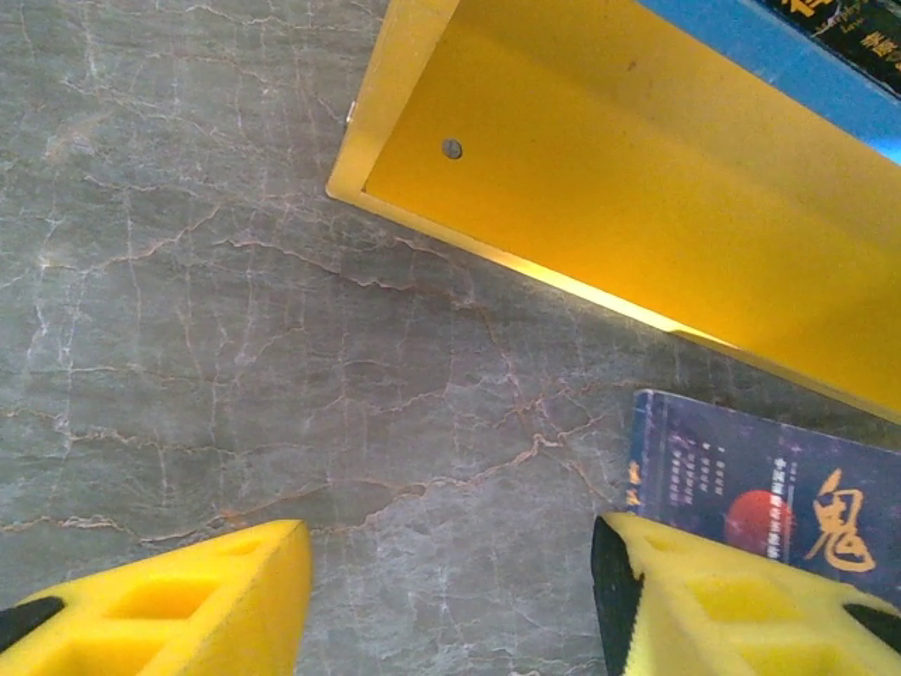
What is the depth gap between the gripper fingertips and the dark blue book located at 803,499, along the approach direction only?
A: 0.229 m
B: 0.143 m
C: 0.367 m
B
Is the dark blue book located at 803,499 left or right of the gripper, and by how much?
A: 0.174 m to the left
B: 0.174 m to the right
B
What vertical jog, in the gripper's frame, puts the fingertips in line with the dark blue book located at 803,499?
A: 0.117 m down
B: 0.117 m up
A
